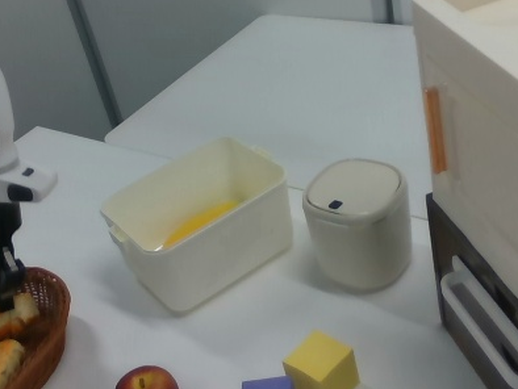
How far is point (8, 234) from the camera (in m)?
1.05
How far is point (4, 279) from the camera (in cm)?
105.1
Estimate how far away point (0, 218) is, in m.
1.04
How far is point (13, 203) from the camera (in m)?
1.05
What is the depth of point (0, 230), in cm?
104.5
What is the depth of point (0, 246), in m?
1.05
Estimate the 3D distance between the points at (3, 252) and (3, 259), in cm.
0.9
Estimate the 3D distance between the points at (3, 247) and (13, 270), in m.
0.03
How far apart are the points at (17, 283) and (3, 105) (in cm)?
24.7
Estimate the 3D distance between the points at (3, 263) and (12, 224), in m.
0.06
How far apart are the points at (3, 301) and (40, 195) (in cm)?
19.0
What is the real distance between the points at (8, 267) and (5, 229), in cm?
5.0
